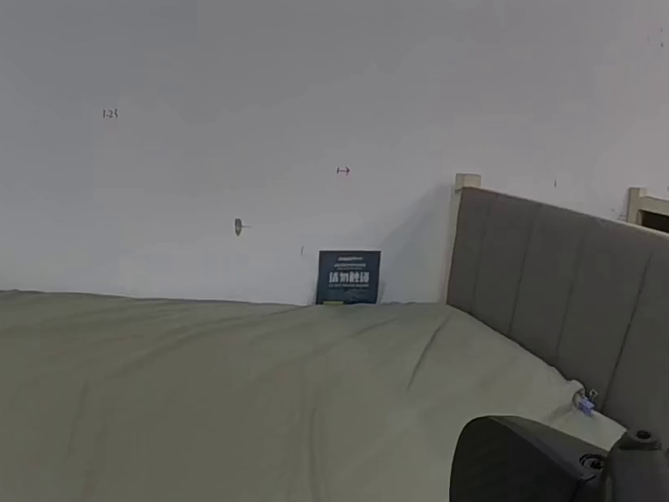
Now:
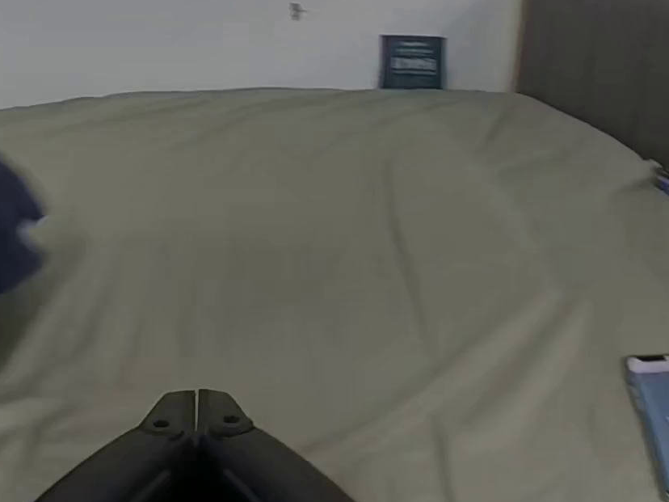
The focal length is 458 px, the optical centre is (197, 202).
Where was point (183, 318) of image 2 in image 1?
out of view
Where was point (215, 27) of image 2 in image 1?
[160, 236]
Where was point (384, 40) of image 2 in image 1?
[323, 255]
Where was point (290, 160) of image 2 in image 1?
[221, 401]
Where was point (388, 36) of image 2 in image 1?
[326, 251]
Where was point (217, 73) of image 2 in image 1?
[159, 280]
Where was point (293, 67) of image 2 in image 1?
[233, 279]
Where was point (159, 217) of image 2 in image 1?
[93, 461]
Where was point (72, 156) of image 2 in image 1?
[11, 370]
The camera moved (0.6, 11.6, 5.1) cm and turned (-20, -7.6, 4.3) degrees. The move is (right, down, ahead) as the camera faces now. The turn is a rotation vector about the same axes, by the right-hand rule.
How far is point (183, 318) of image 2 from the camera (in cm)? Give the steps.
Same point in image 1: out of view, so can't triangulate
Estimated depth ≈ 39.1 cm
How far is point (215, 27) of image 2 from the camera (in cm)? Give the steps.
Same point in image 1: (160, 236)
Lens distortion: too large to triangulate
Estimated depth ≈ 110.5 cm
